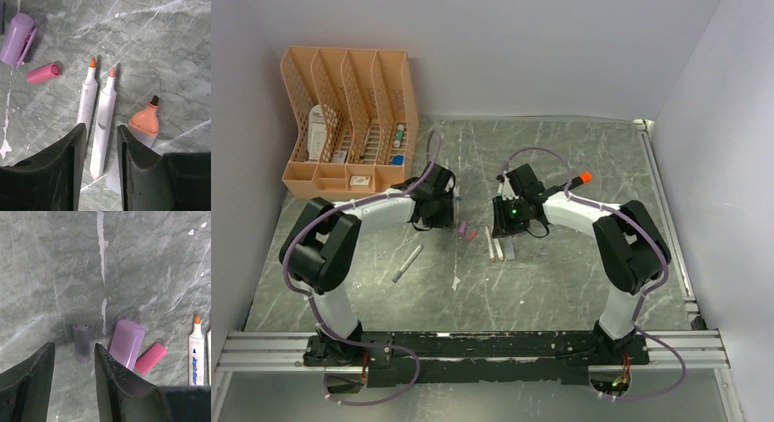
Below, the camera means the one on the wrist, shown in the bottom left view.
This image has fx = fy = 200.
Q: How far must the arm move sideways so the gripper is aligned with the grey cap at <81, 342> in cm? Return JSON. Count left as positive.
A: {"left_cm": -0.5}
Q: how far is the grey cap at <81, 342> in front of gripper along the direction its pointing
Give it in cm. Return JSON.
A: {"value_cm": 0.7}
